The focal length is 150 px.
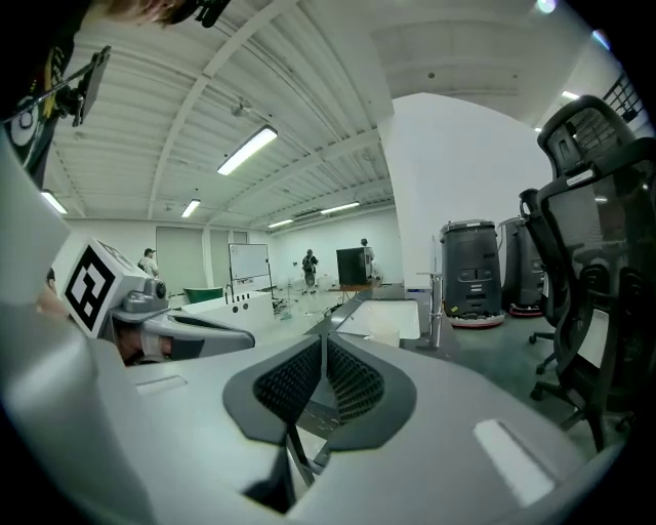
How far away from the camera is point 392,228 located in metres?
4.35

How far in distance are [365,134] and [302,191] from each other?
2.23m

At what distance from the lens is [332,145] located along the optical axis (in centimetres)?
220.5

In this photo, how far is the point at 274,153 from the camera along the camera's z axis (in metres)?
2.26

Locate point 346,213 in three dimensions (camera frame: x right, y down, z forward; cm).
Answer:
(59.8, -141.3, 460.5)

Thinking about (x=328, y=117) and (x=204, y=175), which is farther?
(x=204, y=175)

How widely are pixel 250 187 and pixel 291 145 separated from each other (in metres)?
1.61

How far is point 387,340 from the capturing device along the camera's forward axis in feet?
1.07

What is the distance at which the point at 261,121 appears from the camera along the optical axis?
1.54 meters

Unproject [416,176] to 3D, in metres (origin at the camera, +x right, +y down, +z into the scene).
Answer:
(0.898, -0.835, 1.320)

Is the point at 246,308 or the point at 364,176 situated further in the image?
the point at 364,176

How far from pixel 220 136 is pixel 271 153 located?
86.4 centimetres

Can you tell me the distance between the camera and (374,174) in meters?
3.31

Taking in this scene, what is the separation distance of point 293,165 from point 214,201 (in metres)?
2.47

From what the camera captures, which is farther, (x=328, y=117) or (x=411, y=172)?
(x=328, y=117)

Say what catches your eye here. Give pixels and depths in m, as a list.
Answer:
- basin [385,316]: 0.813 m

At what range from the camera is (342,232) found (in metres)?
4.67

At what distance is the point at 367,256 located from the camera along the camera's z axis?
7.002 feet
